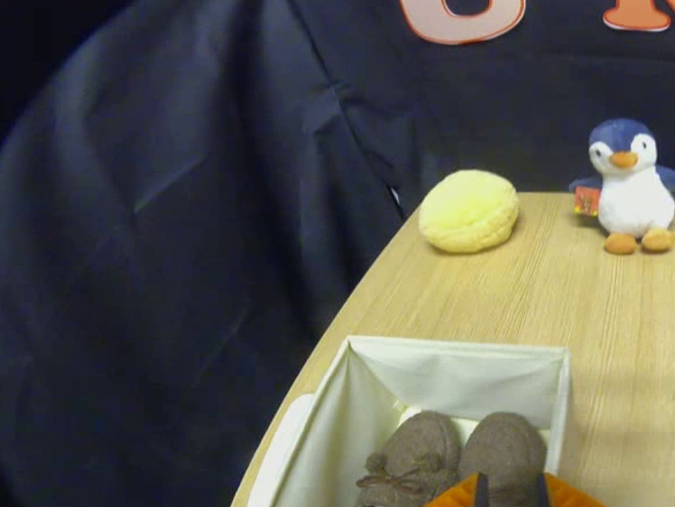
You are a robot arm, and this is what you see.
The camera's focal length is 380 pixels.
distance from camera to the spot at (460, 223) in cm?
Depth: 56 cm.

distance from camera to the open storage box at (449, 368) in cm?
Depth: 27 cm.

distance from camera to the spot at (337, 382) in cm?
Depth: 30 cm.

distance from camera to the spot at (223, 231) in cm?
Depth: 89 cm.

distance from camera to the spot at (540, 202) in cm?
Depth: 63 cm.

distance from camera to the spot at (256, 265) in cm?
Depth: 95 cm.

